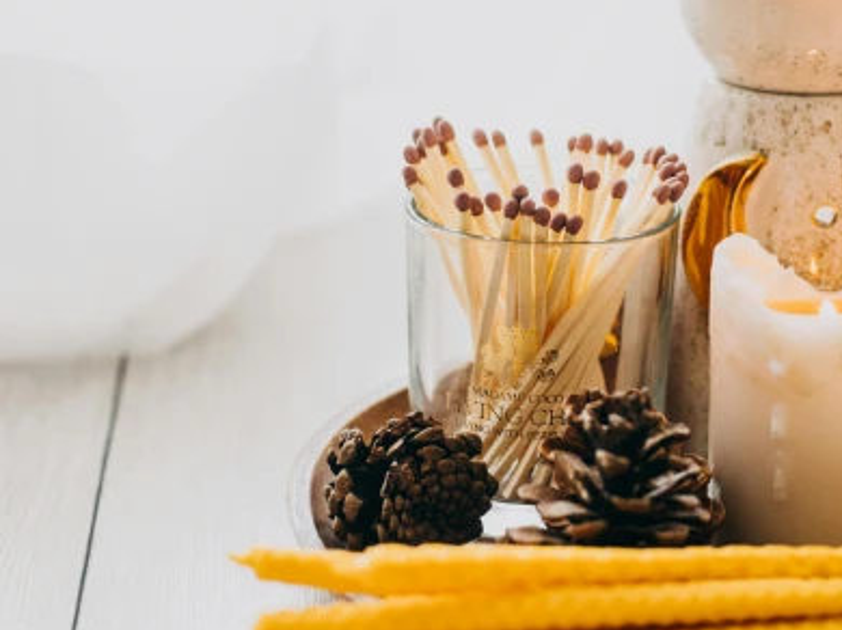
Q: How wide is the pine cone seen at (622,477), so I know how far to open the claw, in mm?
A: 54 mm.
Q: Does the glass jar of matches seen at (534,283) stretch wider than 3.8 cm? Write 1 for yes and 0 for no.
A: 1
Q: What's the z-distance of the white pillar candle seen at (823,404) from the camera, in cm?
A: 78.1 cm.
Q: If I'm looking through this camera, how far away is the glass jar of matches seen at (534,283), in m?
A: 0.823 m.
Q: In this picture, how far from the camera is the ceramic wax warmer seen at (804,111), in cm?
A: 84.9 cm.
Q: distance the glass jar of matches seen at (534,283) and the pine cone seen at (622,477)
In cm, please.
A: 8.2 cm.
